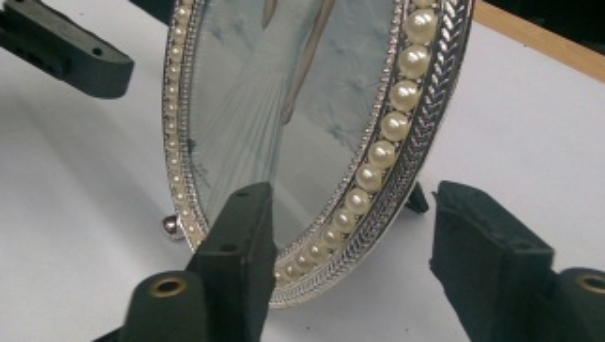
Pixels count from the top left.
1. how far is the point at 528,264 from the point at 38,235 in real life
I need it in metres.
0.208 metres
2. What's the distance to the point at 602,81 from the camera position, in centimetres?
35.7 centimetres
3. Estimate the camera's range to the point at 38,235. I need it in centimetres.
19.6 centimetres
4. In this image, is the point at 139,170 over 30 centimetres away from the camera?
no
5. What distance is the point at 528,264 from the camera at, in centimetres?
6.8 centimetres
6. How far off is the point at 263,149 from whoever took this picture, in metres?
0.147 metres
